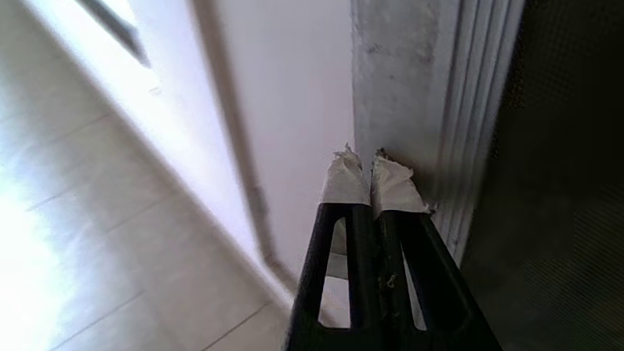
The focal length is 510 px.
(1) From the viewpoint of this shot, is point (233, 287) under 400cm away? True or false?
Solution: true
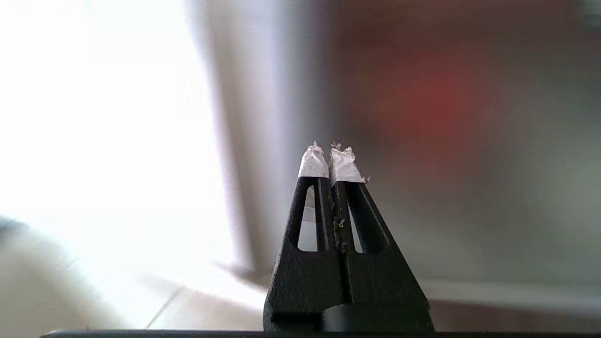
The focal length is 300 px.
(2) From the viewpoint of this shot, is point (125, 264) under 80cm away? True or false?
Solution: false
